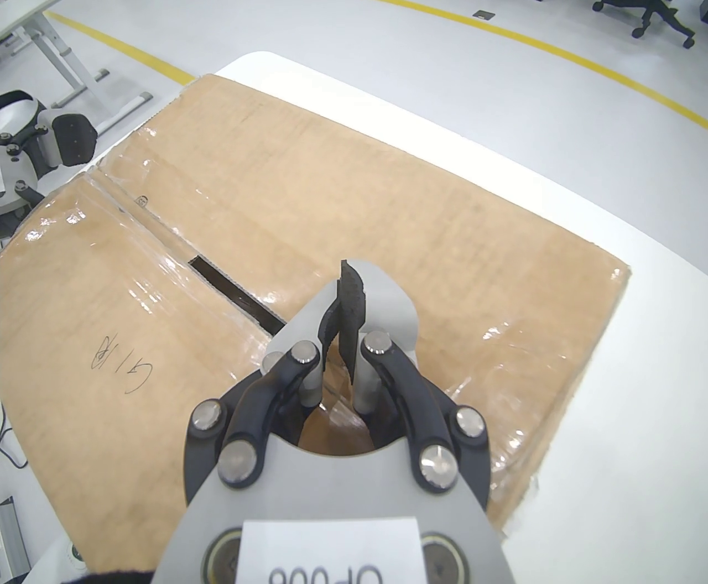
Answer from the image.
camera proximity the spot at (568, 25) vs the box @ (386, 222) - the box @ (386, 222)
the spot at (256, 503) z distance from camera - 0.054 metres
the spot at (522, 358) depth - 0.107 metres
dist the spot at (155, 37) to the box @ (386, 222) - 2.956 metres
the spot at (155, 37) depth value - 1.882 metres
